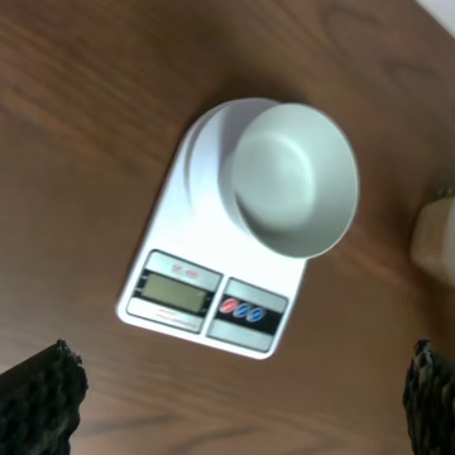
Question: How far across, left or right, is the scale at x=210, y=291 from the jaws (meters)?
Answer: left by 0.032 m

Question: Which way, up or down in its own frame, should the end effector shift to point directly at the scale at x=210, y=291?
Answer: down

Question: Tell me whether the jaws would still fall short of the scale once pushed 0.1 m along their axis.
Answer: yes

